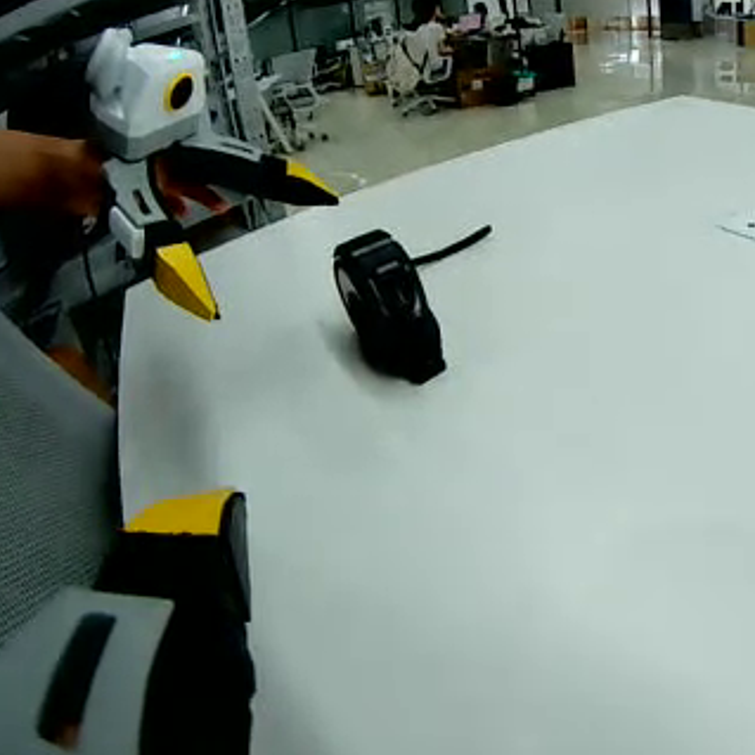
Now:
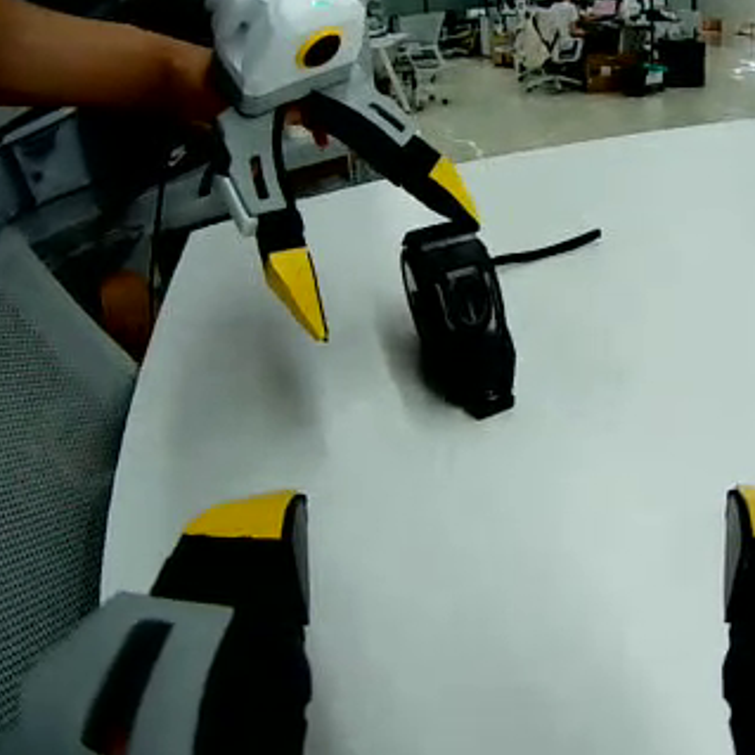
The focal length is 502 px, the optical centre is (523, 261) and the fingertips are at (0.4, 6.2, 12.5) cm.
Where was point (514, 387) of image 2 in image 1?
[444, 354]
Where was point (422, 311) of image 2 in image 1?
[357, 306]
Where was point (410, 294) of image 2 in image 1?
[345, 295]
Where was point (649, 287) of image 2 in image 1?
[539, 265]
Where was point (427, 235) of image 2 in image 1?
[354, 244]
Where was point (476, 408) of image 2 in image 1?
[416, 375]
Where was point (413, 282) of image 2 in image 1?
[348, 284]
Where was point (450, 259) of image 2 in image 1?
[377, 258]
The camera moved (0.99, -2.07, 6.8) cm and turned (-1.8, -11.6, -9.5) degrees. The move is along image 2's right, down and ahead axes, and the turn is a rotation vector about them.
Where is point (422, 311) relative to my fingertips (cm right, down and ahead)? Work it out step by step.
Same point in image 1: (357, 306)
Lens distortion: small
Without the rotation = (357, 306) rotated by (1.8, 11.6, 9.5) degrees = (460, 270)
Parallax in y = 270 − 311 = -41 px
Pixels from centre = 270 − 261 = 9 px
Depth = (focal length × move down − pixels from centre × move ahead) ÷ parallax = (502 × (-2.07) − 9 × 6.8) ÷ (-41) = (-1039.14 − 61.2) ÷ (-41) = -1100.34 ÷ (-41) = 26.8 cm
Right of the camera = (x − centre x) × depth ÷ focal length = (422 − 523) × 26.8 ÷ 502 = -5.4 cm
Down from the camera = (y − centre y) × depth ÷ focal length = (311 − 261) × 26.8 ÷ 502 = 2.7 cm
Offset = (right, down, depth) − fingertips = (-5.4, 2.7, 26.8) − (0.4, 6.2, 12.5) = (-5.8, -3.5, 14.3) cm
Between the fingers? no
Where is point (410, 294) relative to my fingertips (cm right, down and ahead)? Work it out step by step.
Same point in image 1: (345, 295)
Lens distortion: too large to triangulate
Estimated depth ≈ 30.0 cm
Right of the camera = (x − centre x) × depth ÷ focal length = (410 − 523) × 30.0 ÷ 502 = -6.8 cm
Down from the camera = (y − centre y) × depth ÷ focal length = (294 − 261) × 30.0 ÷ 502 = 2.0 cm
Offset = (right, down, depth) − fingertips = (-6.8, 2.0, 30.0) − (0.4, 6.2, 12.5) = (-7.2, -4.2, 17.5) cm
Between the fingers? no
